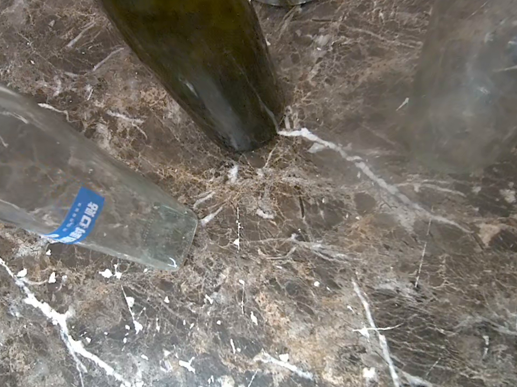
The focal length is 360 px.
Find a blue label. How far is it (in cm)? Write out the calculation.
Pixel: (88, 204)
Edge pixels: (61, 241), (97, 193)
Apparent size = √((97 − 61)² + (241 − 193)²) = 60 px
Physical size ≈ 3.2 cm
Depth = focal length × physical size / apparent size = 360 × 3.2 / 60 = 19.2 cm
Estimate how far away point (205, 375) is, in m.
0.292
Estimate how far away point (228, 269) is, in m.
0.305
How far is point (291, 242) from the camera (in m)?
0.294
